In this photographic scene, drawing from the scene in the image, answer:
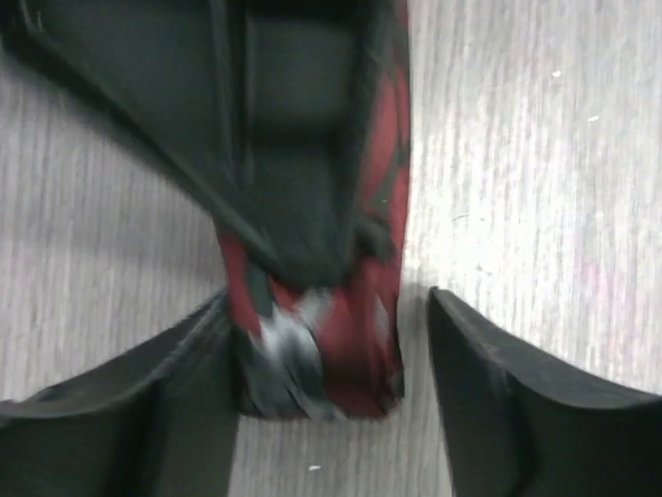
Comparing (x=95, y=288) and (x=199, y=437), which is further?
(x=95, y=288)

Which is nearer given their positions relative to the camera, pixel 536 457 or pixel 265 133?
pixel 536 457

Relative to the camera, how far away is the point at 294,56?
0.082 metres

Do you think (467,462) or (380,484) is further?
(380,484)

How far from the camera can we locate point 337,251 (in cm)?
10.5

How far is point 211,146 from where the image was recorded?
9.2 centimetres

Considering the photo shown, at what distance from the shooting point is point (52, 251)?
0.502ft

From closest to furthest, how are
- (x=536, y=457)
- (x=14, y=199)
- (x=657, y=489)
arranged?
(x=657, y=489), (x=536, y=457), (x=14, y=199)

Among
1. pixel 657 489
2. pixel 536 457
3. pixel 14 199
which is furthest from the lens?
pixel 14 199

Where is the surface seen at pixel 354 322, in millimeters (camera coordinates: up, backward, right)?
(-16, -113, 5)

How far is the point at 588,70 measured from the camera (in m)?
0.159

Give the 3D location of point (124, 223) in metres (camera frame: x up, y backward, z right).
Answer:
(0.008, -0.154, -0.061)

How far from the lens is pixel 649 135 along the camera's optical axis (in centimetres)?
16.0

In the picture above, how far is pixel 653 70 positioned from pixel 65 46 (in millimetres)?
169

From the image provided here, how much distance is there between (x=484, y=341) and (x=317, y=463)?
0.260 feet

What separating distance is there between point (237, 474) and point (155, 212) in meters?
0.082

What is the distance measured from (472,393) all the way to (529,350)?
0.046 ft

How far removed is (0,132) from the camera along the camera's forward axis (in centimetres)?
15.3

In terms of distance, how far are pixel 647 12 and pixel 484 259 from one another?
9.8 cm

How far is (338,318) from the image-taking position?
0.112m

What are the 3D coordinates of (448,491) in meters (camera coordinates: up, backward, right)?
(-0.074, -0.156, 0.036)

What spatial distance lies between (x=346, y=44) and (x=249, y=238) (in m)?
0.043

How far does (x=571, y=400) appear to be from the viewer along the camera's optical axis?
67 mm
